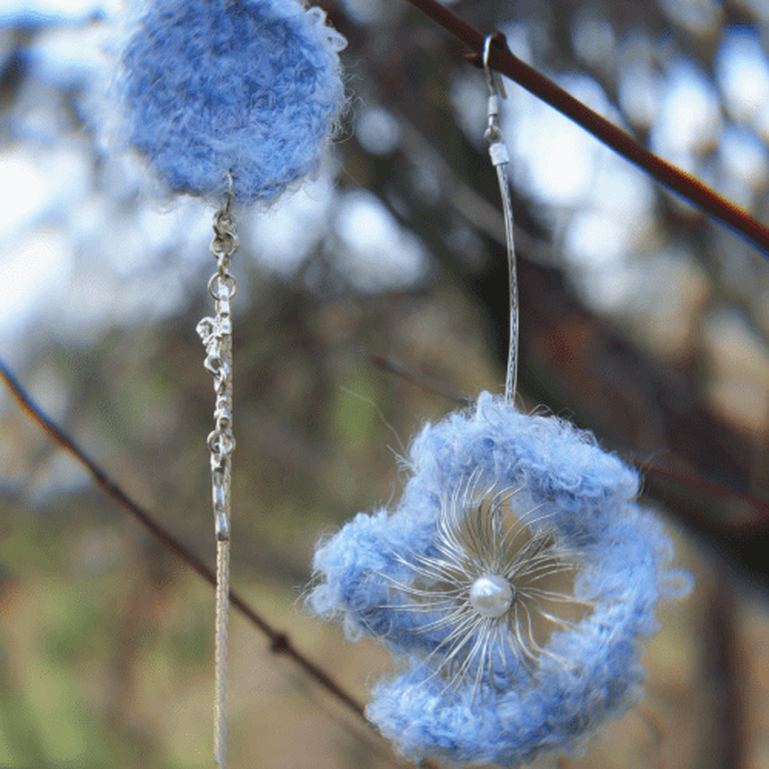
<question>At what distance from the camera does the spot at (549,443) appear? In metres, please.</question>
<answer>0.151</answer>
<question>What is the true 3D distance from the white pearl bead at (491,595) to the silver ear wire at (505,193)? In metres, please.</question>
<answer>0.062</answer>
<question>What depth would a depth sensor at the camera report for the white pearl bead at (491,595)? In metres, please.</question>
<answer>0.154</answer>
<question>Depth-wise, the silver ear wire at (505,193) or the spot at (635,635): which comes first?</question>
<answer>spot at (635,635)</answer>
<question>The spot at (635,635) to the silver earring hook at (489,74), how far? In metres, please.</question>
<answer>0.087</answer>
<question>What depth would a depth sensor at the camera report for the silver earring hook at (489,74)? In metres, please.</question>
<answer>0.167</answer>
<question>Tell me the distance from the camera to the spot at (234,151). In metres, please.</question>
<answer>0.165</answer>
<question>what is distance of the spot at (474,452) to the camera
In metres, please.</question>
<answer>0.153</answer>
